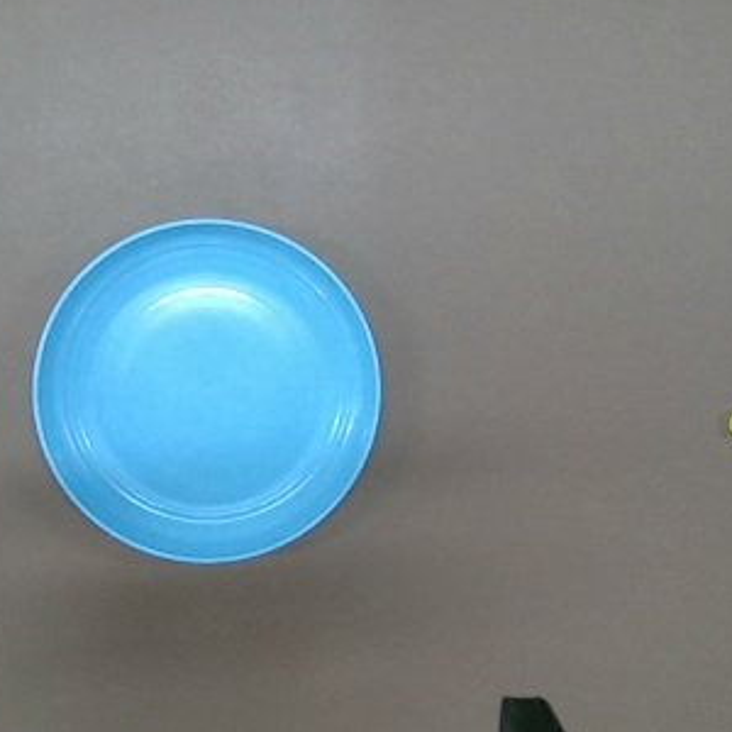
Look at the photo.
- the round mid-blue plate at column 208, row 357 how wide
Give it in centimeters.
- around 19.6 cm
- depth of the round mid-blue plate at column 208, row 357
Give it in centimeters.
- around 55.5 cm
